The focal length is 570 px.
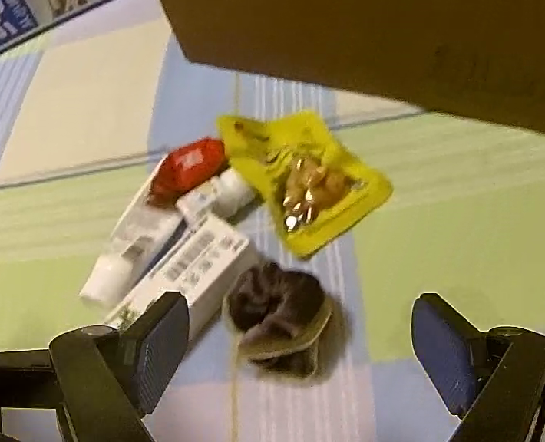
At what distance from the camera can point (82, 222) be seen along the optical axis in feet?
1.340

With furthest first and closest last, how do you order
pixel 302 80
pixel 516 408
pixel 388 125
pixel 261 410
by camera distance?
pixel 302 80
pixel 388 125
pixel 261 410
pixel 516 408

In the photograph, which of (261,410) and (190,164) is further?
(190,164)

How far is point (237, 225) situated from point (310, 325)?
11.0 cm

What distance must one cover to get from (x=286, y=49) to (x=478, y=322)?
0.765 ft

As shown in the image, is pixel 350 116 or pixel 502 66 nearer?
pixel 502 66

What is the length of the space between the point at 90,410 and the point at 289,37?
0.356 meters

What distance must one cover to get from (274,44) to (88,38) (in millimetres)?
233

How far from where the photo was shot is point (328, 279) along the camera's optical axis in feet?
1.112

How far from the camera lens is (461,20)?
306 mm

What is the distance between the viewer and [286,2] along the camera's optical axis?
1.180 feet

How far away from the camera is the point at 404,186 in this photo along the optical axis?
1.187ft

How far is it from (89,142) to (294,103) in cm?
17.1

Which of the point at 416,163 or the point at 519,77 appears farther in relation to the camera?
the point at 416,163

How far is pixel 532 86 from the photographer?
0.323m

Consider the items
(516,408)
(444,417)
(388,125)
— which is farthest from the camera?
(388,125)

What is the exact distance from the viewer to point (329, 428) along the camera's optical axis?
288 mm

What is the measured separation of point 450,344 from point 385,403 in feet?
0.665

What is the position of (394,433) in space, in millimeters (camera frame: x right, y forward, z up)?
(61, 278, -111)

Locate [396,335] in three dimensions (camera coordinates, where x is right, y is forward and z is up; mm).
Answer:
(68, 309, -64)

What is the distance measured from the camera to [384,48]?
1.172ft

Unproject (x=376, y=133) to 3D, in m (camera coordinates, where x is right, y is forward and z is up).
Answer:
(0.072, 0.391, 0.060)

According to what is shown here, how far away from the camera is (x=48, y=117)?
484 mm
